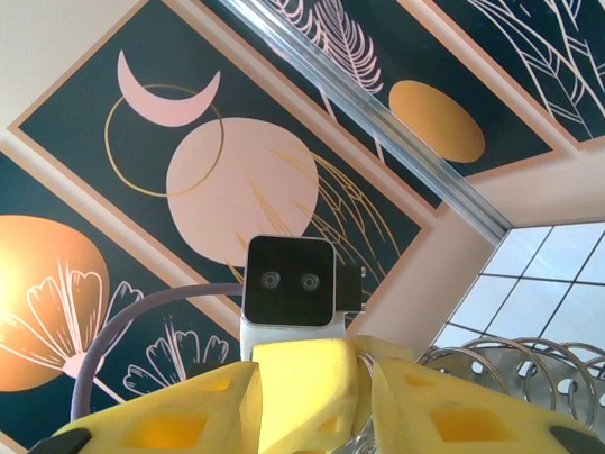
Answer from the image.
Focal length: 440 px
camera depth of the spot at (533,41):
45 centimetres
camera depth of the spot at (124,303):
69 centimetres
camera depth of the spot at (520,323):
58 centimetres
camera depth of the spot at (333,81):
76 centimetres
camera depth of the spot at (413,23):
55 centimetres
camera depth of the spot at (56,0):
69 centimetres
